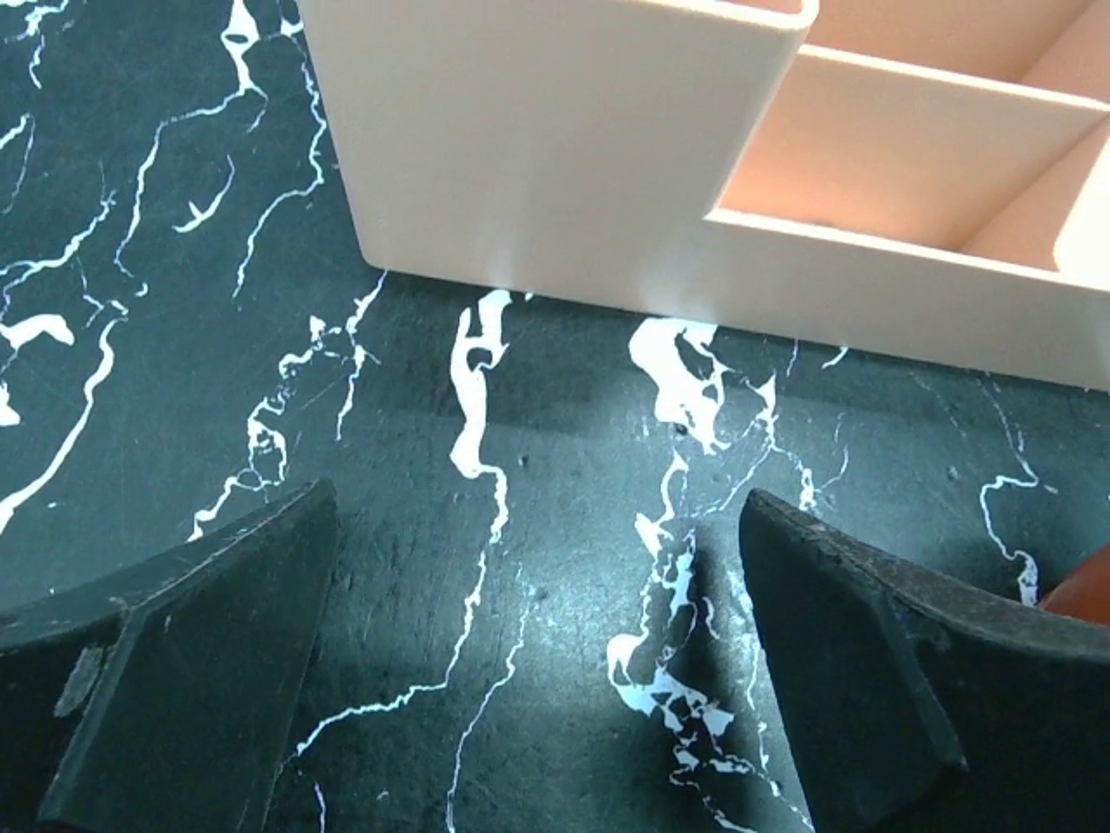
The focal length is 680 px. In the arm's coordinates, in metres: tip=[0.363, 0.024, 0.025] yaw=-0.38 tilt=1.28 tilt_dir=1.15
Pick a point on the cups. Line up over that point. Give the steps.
Cups: pixel (1088, 590)
Going straight down, the gripper lands at: (528, 521)
Offset right in the image ≈ 0.112 m
Offset up in the image ≈ -0.019 m
Image right, in the arm's axes = (cos(yaw), sin(yaw)) = (cos(-0.38), sin(-0.38)) = (0.929, -0.371)
Image up, in the arm's axes = (-sin(yaw), cos(yaw)) = (0.371, 0.929)
Move = offset right × image right + offset up × image up = 0.112 × (0.929, -0.371) + (-0.019) × (0.371, 0.929) = (0.097, -0.059) m
Target = tip + move = (0.363, 0.024) + (0.097, -0.059) = (0.460, -0.035) m
Distance to move = √(0.097² + (-0.059)²) = 0.114 m
Already lined up (within 0.02 m)? 0.114 ≥ 0.02, so no
